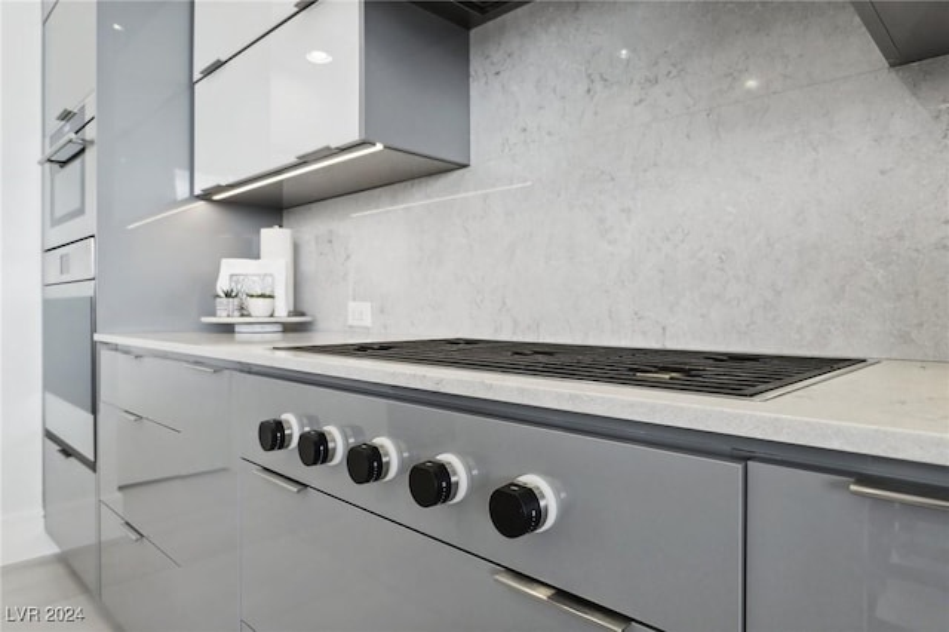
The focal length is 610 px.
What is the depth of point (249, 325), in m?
2.129
